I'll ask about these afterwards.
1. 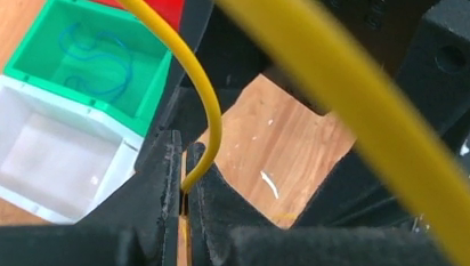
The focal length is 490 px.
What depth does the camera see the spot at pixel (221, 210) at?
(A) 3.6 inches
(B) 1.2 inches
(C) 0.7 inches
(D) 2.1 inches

(A) 3.6 inches

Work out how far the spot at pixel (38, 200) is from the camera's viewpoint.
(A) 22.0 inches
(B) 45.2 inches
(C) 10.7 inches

(A) 22.0 inches

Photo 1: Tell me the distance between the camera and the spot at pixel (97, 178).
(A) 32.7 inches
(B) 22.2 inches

(B) 22.2 inches

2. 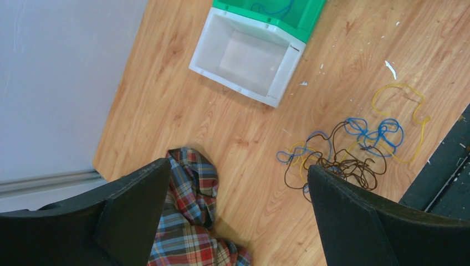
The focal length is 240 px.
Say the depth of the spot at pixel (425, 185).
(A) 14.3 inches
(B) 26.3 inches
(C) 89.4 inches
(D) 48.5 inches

(A) 14.3 inches

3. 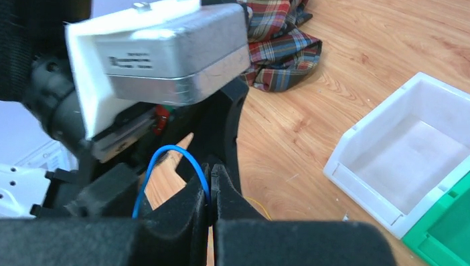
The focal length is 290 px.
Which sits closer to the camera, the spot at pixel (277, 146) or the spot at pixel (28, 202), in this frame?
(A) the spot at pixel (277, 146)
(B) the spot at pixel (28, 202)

(B) the spot at pixel (28, 202)

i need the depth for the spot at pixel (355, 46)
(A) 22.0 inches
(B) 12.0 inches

(A) 22.0 inches

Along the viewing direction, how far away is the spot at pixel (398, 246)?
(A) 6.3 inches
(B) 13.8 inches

(B) 13.8 inches

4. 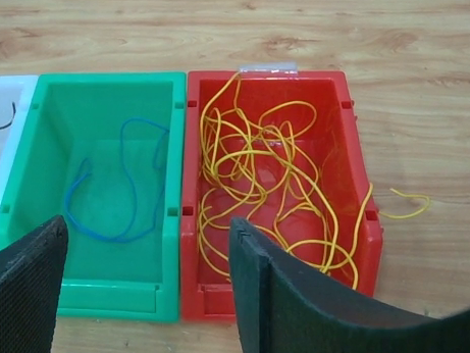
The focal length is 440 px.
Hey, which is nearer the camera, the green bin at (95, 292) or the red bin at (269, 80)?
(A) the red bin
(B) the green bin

(B) the green bin

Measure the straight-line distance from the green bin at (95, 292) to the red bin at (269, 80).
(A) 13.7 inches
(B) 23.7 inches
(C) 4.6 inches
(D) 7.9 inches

(D) 7.9 inches

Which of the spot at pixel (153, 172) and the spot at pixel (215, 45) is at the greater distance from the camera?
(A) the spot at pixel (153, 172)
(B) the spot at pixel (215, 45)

(B) the spot at pixel (215, 45)

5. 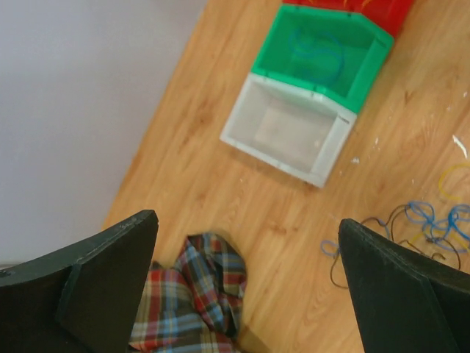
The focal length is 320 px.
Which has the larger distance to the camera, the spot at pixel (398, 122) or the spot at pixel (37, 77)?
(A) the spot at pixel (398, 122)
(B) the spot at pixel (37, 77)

(B) the spot at pixel (37, 77)

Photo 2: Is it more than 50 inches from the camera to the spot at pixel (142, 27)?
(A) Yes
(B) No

(B) No

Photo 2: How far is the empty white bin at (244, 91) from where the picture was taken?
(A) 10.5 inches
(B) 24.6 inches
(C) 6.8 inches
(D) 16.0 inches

(D) 16.0 inches

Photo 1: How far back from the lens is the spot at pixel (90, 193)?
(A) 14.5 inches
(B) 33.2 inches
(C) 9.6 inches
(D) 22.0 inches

(D) 22.0 inches

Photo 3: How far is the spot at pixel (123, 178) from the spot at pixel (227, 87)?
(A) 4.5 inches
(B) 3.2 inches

(B) 3.2 inches

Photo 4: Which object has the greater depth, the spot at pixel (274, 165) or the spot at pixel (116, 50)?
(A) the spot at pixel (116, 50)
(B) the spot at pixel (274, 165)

(A) the spot at pixel (116, 50)

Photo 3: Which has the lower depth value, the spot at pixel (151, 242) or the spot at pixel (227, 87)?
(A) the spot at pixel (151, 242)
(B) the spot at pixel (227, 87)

(A) the spot at pixel (151, 242)

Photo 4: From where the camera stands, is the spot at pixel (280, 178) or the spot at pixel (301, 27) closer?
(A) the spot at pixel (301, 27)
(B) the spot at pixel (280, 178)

(B) the spot at pixel (280, 178)

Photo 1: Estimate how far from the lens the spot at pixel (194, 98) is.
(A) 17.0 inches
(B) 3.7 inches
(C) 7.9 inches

(C) 7.9 inches

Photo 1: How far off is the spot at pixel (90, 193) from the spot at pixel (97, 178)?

0.7 inches

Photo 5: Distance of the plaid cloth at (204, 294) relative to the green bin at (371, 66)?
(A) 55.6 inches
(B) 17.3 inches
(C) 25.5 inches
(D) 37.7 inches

(B) 17.3 inches

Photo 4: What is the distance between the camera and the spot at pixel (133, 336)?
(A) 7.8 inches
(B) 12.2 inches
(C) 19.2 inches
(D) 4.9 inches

(B) 12.2 inches

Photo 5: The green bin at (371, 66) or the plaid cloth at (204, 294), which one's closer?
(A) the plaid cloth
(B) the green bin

(B) the green bin

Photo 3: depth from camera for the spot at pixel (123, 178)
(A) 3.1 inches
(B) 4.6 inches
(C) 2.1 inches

(B) 4.6 inches

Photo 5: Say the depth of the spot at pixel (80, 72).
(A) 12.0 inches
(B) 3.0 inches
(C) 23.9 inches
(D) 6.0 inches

(C) 23.9 inches

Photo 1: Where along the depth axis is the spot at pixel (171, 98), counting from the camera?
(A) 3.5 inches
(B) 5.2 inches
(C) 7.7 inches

(C) 7.7 inches

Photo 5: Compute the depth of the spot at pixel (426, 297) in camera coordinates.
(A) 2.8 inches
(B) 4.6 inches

(A) 2.8 inches

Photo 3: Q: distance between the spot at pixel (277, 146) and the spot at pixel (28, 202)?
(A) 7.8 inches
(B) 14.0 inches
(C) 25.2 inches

(B) 14.0 inches

